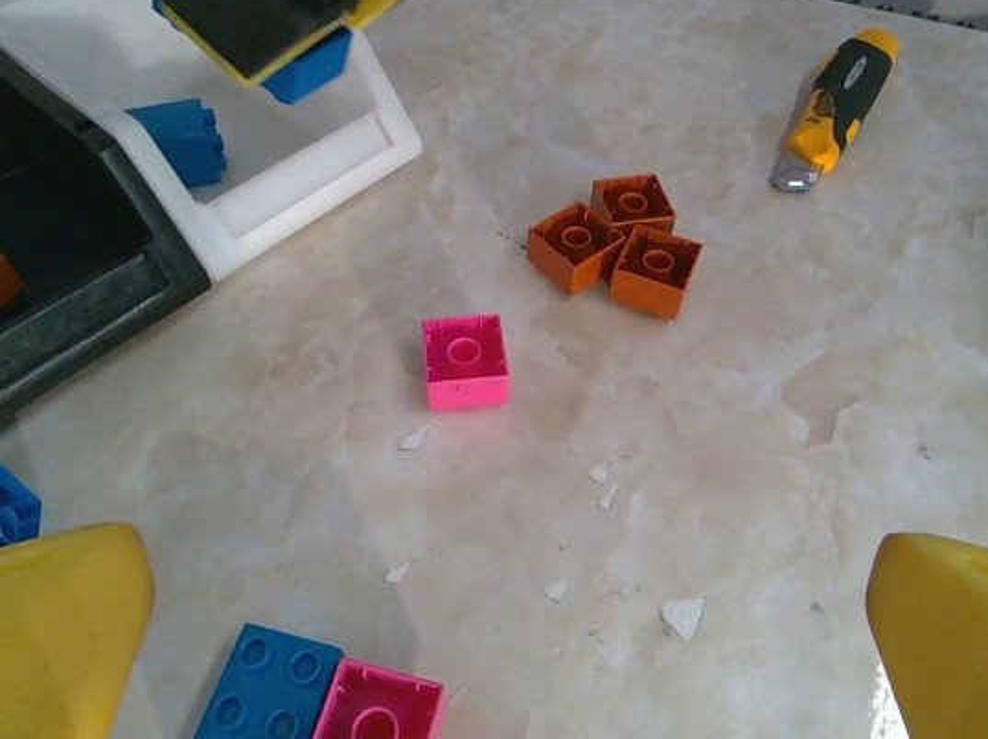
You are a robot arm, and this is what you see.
Operator: Suppose the yellow-grey utility knife at (828, 105) is to be moved into the pink lego at (466, 363)'s column of the photo. Is the needed shift toward the left?
Robot: yes
Operator: Which way, leftward or rightward in the camera's view, must the yellow-grey utility knife at (828, 105) be slid to knock into the pink lego at (466, 363)?
Robot: leftward
Operator: Trimming the image from the bottom edge upward, which of the pink lego at (466, 363) or the yellow-grey utility knife at (828, 105) stays visible longer?
Robot: the yellow-grey utility knife
